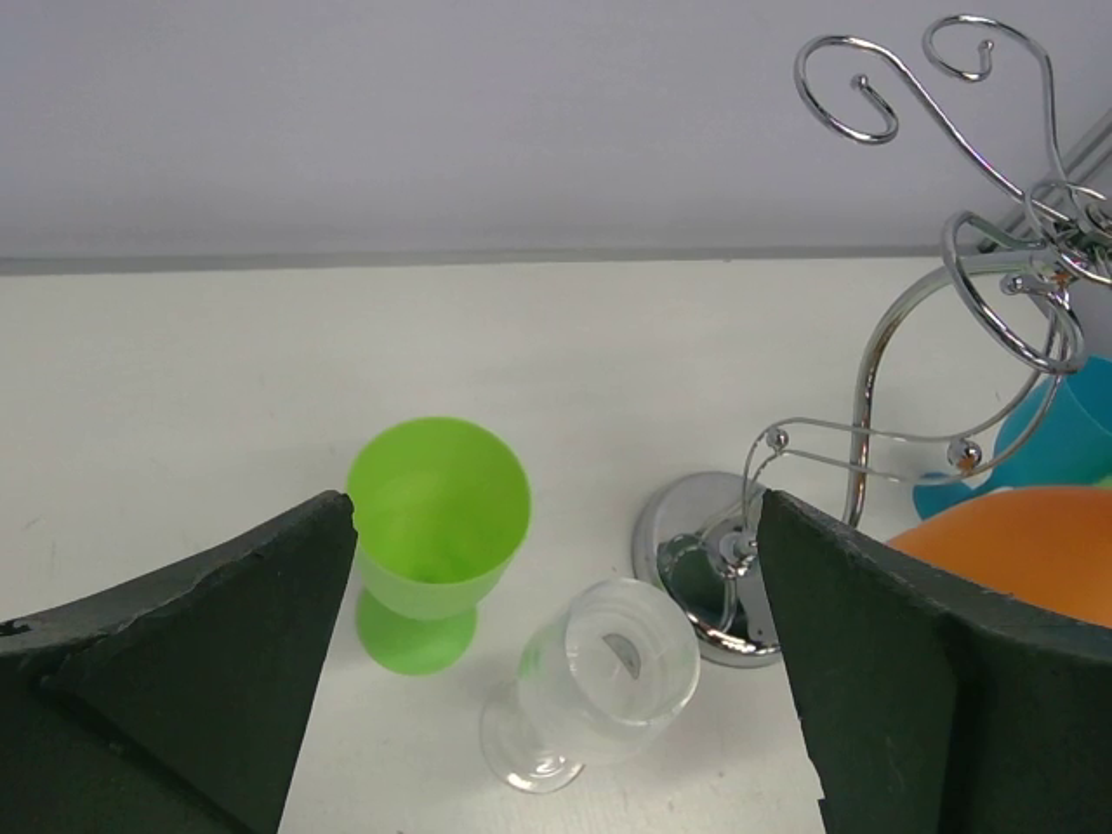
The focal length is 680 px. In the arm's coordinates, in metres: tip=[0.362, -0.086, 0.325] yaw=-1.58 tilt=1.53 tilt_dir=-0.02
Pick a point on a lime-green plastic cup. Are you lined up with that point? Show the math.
Lime-green plastic cup: pixel (438, 487)
Spot straight below the gripper: (431, 772)
Gap right in the image ≈ -0.020 m
Gap up in the image ≈ 0.114 m
Image right, in the arm's axes = (cos(yaw), sin(yaw)) = (cos(-1.58), sin(-1.58)) = (-0.009, -1.000)
Image up, in the arm's axes = (-sin(yaw), cos(yaw)) = (1.000, -0.009)
Move = gap right × image right + gap up × image up = -0.020 × (-0.009, -1.000) + 0.114 × (1.000, -0.009) = (0.114, 0.019) m
New position = tip + move = (0.362, -0.086) + (0.114, 0.019) = (0.476, -0.067) m
Length of the move = √(0.114² + 0.019²) = 0.116 m
Lined up (within 0.02 m)? 0.116 ≥ 0.02, so no
